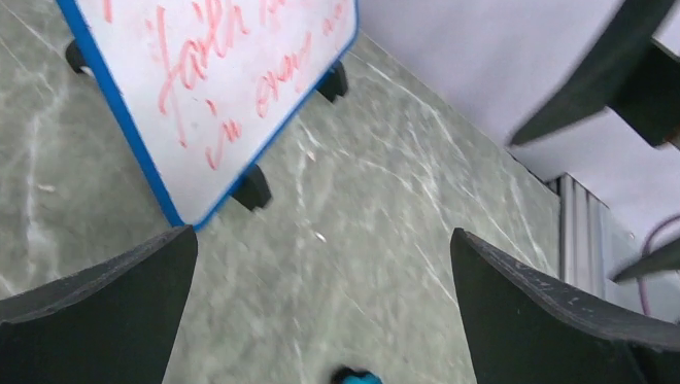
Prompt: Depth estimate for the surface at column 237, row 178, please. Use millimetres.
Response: Maybe 305 mm.

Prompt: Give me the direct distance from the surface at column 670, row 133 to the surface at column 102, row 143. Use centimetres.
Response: ~34.6 cm

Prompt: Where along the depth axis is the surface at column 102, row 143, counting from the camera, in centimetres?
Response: 29.1 cm.

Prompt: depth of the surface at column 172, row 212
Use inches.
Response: Maybe 10.1 in.

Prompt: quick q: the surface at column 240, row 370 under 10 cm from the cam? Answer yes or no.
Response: No.

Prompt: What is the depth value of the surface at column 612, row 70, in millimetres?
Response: It's 241 mm away.

